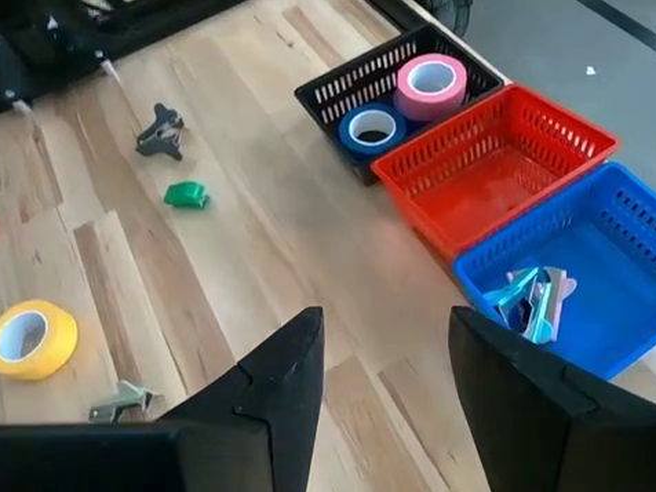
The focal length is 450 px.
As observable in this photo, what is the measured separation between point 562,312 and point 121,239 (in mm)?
390

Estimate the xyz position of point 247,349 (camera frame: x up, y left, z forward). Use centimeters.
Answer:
(-8.2, 6.4, 35.9)

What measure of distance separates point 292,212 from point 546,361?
0.352 m

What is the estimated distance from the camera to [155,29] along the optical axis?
1.844ft

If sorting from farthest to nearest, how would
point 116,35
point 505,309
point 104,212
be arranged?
point 116,35, point 104,212, point 505,309

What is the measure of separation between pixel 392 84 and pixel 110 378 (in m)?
0.373

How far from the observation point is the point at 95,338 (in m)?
0.385

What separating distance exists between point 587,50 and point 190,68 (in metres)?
1.639

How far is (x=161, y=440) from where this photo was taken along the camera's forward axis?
3.6cm

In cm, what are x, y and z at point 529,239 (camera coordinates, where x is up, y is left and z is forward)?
(0.5, -15.6, 33.6)

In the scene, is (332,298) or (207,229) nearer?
(332,298)

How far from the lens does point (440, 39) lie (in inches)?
16.85

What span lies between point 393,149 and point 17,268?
1.208ft

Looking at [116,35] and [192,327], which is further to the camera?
[116,35]

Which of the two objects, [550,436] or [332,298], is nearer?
[550,436]

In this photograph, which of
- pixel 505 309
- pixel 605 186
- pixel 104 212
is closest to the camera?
pixel 505 309

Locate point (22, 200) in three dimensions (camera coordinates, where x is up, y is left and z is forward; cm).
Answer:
(4.7, 31.6, 47.5)

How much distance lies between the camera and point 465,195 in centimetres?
39.0

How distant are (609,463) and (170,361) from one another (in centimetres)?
36.0

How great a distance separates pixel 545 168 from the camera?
386mm

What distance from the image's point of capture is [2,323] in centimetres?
37.2

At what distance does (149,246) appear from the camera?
42.2cm

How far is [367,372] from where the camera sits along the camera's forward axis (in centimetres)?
33.5
